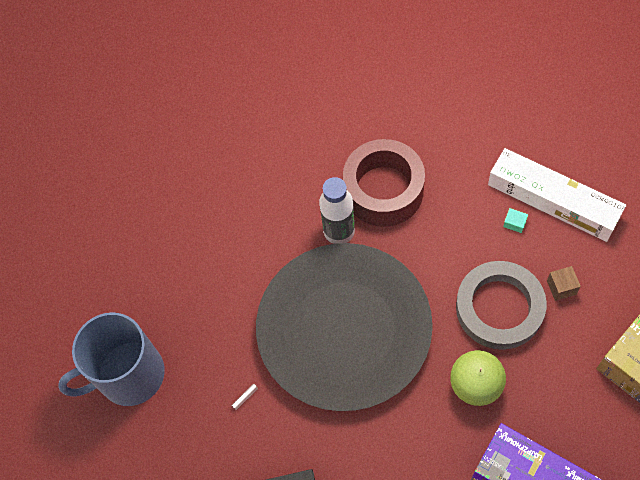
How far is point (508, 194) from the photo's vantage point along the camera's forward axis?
130.8 cm

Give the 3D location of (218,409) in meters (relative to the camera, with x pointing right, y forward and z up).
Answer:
(-0.131, 1.212, -0.219)

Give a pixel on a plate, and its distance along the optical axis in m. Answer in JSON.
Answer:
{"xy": [344, 327], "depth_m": 1.242}

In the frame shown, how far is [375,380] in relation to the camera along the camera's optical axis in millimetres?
1204

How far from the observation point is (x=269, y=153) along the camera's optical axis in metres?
1.36

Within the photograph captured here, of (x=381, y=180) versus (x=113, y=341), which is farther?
(x=381, y=180)

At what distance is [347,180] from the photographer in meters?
1.28

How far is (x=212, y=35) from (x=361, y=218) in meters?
0.39

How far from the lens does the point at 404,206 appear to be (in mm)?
1259

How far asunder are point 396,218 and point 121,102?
0.46m

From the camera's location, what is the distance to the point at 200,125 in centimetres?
138.8

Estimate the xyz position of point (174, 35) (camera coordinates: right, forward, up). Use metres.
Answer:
(-0.226, 1.458, 0.318)

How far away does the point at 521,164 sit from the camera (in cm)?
128.4

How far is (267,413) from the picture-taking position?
1205mm

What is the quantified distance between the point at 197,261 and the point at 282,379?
0.22 metres

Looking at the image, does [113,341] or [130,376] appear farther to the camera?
[113,341]

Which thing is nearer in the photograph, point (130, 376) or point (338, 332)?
point (130, 376)

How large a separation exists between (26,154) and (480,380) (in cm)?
73.8

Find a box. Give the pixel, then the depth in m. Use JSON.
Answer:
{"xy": [556, 194], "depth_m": 1.262}
